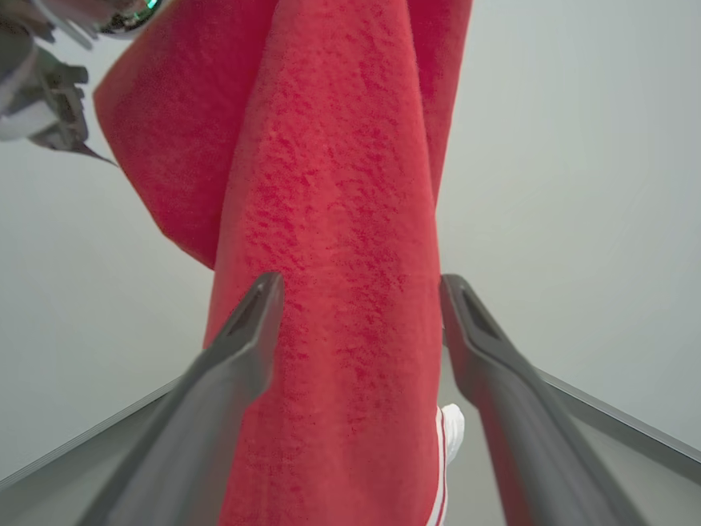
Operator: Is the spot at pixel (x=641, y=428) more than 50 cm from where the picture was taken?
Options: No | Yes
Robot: Yes
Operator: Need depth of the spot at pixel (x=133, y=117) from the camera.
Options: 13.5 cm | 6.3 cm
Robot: 13.5 cm
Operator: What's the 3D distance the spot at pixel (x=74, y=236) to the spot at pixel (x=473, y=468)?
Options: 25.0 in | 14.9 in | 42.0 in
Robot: 25.0 in
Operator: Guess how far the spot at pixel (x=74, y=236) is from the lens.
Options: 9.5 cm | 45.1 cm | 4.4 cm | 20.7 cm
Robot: 45.1 cm
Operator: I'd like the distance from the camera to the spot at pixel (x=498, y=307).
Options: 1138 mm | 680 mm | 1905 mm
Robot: 680 mm
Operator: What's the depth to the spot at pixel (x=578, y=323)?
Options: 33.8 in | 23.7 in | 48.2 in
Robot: 23.7 in
